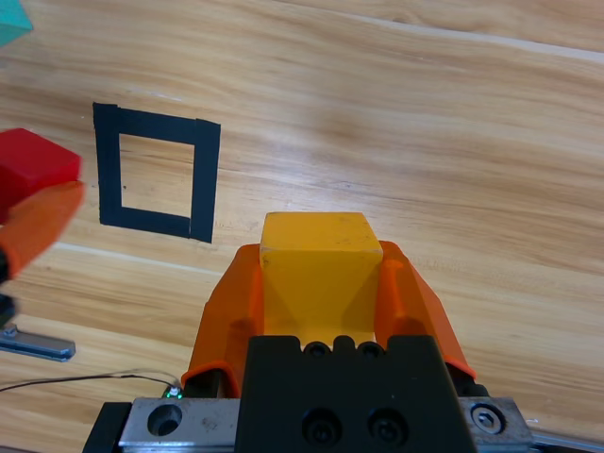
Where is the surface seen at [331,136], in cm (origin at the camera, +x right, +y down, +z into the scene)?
(2.3, -7.4, 28.0)

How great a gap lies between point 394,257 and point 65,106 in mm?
294

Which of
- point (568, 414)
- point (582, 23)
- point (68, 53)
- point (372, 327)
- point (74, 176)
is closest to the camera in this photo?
point (372, 327)

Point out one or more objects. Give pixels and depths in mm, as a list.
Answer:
- red cube (33,163): 195 mm
- square (158,172): 303 mm
- yellow cube (321,274): 127 mm

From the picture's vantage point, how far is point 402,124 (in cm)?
27.2

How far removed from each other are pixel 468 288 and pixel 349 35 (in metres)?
0.225

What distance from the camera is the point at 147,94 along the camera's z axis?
0.280 metres

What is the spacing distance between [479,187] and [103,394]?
1.435 feet

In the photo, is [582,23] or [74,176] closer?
[74,176]

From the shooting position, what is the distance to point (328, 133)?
28.0 centimetres

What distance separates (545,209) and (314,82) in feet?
0.671

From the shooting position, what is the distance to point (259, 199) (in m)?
0.305

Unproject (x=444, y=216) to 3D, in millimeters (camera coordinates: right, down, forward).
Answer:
(115, -14, 297)

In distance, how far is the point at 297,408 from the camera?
6.7 cm

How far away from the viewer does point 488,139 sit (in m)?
0.271

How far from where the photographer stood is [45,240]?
7.25 inches

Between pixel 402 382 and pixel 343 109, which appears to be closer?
pixel 402 382

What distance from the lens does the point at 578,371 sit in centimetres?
34.3
